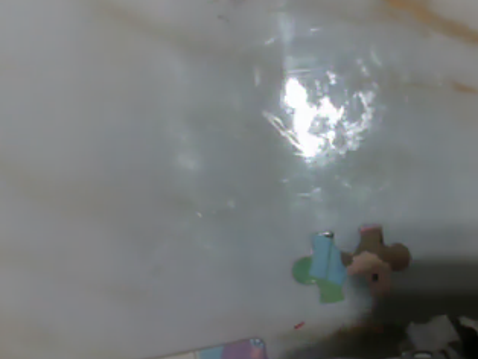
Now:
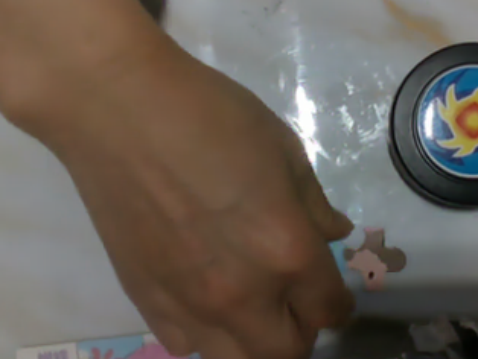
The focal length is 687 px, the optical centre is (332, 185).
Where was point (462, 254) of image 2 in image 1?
[469, 249]
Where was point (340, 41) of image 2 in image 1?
[317, 26]
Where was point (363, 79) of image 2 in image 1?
[345, 67]
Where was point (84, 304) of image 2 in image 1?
[61, 337]
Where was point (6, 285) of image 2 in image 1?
out of view
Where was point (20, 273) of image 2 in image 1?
out of view
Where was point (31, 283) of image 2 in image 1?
[1, 318]
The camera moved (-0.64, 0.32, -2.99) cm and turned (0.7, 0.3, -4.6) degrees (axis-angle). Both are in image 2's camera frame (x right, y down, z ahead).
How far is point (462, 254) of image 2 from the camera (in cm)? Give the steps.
In image 1: (469, 249)
Lens distortion: small
With the camera's turn undone = (469, 249) rotated by (-0.7, -0.3, 4.6) degrees = (460, 268)
Shift in y = 268 − 254 = 14 px
Pixels from centre = 268 − 185 = 83 px
Depth = (focal length × move down − pixels from centre × move ahead) / shift = (687 × 0.32 − 83 × (-2.99)) / 14 = (219.84 − (-248.17)) / 14 = 468.01 / 14 = 33.4 cm
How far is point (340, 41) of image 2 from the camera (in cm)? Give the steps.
In image 1: (317, 26)
Lens distortion: small
With the camera's turn undone = (317, 26) rotated by (-0.7, -0.3, 4.6) degrees = (326, 34)
Shift in x = 326 − 340 = -14 px
Pixels from centre = 326 − 332 = -6 px
Depth = (focal length × move right − pixels from centre × move ahead) / shift = (687 × (-0.64) − (-6) × (-2.99)) / (-14) = (-439.68 − 17.94) / (-14) = -457.62 / (-14) = 32.7 cm
